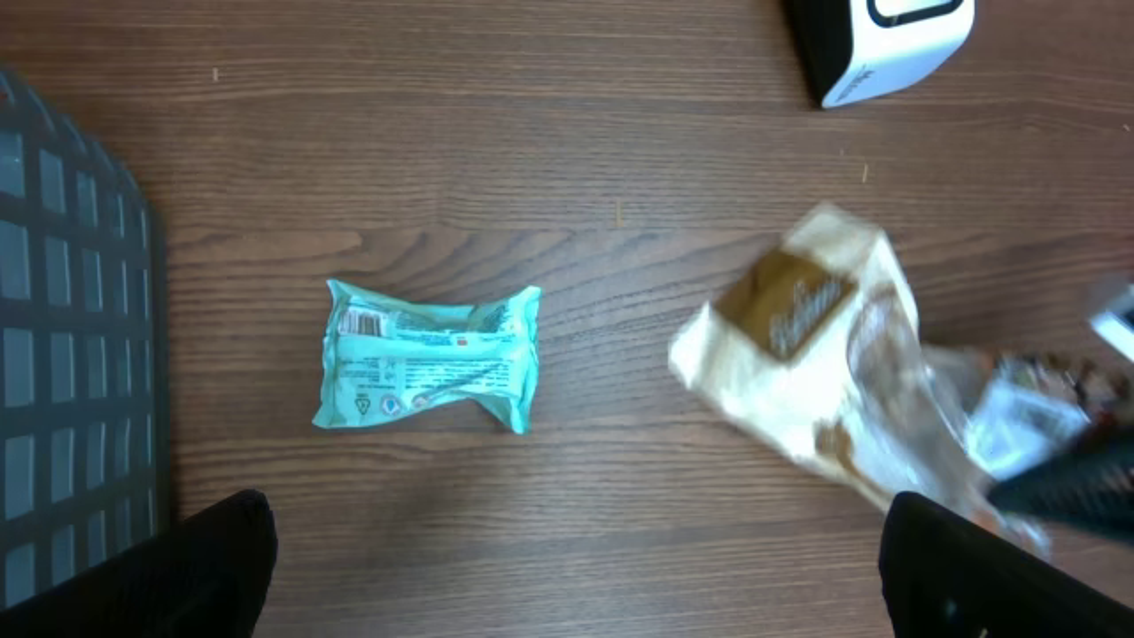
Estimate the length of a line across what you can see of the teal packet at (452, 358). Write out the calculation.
True span ~ 12.3 cm
Endpoints: (323, 354), (538, 361)
Apparent span = sqrt((538 - 323)**2 + (361 - 354)**2) = 215 px
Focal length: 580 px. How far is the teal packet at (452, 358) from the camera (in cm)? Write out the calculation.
Depth = focal length * true span / apparent span = 580 * 12.3 / 215 = 33.2 cm
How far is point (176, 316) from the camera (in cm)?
33.0
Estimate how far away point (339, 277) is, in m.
0.346
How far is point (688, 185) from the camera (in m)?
0.386
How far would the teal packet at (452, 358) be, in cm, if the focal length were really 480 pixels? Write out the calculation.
Depth = focal length * true span / apparent span = 480 * 12.3 / 215 = 27.5 cm
